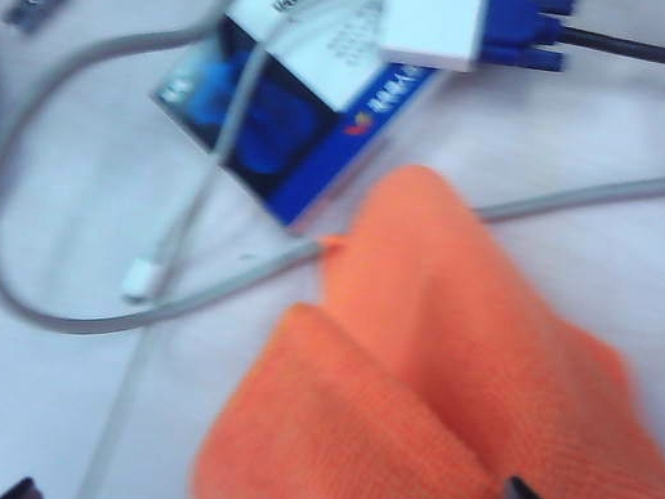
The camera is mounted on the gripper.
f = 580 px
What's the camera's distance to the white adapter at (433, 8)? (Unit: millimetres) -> Depth: 245 millimetres.
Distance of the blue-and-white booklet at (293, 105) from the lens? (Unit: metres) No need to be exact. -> Close to 0.27 metres.
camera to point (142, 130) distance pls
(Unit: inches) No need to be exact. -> 12 inches or so.
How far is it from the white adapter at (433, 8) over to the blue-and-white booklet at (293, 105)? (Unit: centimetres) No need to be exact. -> It comes to 7 centimetres.
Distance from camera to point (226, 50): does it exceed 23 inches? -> No.
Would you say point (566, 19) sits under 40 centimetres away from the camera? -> Yes.
